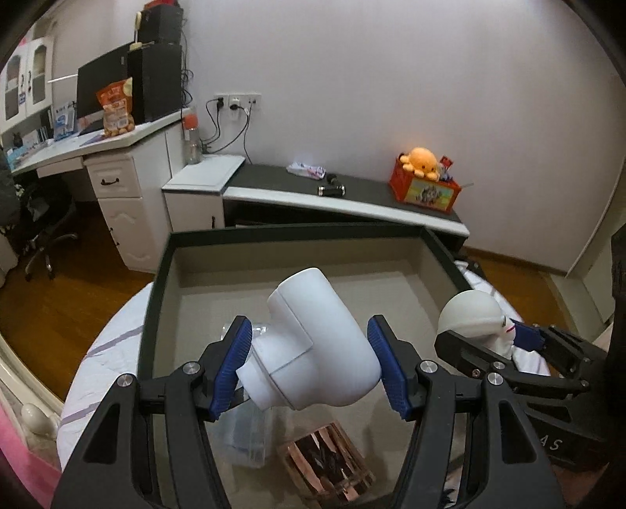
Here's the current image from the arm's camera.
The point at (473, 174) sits 115cm from the camera.
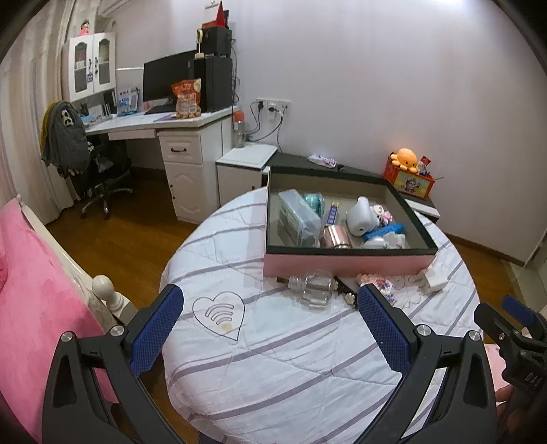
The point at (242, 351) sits 20cm from the camera.
